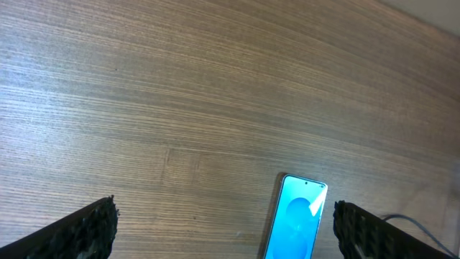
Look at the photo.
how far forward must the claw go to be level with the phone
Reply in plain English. 0.151 metres in the pointing direction.
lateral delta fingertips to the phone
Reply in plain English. Approximately 0.087 metres right.
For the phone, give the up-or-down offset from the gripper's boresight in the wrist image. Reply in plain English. Estimate: 0.180 metres down.
